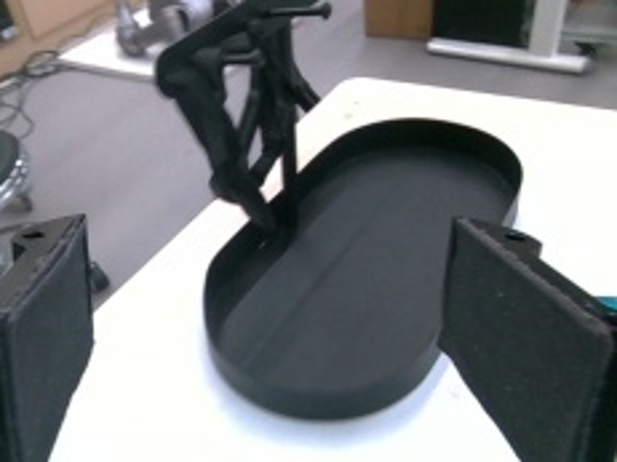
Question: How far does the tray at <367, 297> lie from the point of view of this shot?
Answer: 0.40 metres.

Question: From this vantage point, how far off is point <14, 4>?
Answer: 2.31 metres.

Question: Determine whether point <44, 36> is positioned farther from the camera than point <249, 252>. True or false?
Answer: True.

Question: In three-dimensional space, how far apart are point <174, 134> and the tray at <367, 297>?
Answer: 1.57 metres.

